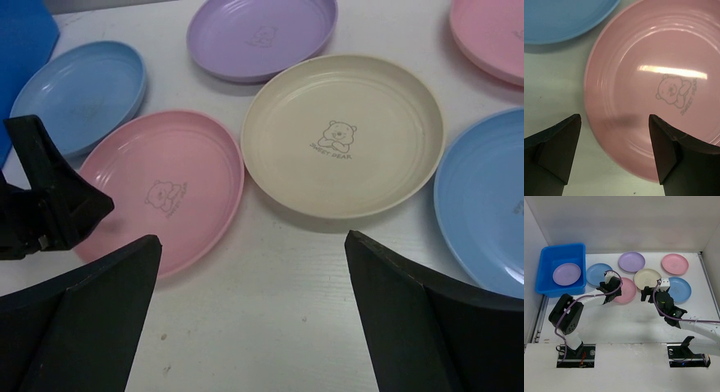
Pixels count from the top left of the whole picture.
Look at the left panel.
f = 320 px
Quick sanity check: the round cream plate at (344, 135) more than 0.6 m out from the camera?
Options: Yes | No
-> No
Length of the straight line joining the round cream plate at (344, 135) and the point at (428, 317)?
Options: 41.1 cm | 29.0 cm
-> 29.0 cm
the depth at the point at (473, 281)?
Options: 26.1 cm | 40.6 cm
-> 26.1 cm
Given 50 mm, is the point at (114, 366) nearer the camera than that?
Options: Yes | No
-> No
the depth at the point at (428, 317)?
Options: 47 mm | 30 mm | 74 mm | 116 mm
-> 74 mm
